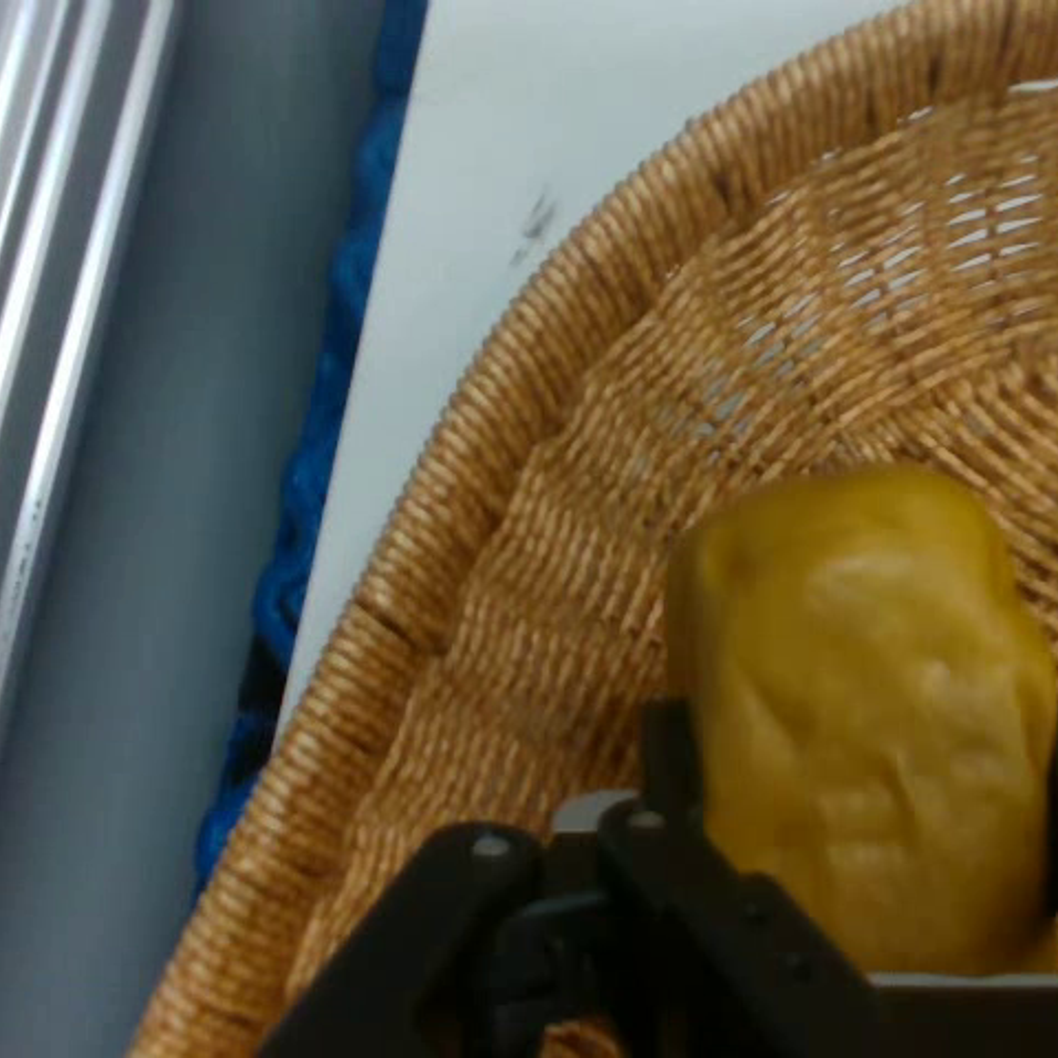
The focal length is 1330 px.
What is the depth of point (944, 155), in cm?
25.0
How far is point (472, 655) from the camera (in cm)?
25.1
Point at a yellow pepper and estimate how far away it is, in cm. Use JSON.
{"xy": [860, 660], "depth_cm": 15.6}
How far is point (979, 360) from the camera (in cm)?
27.7
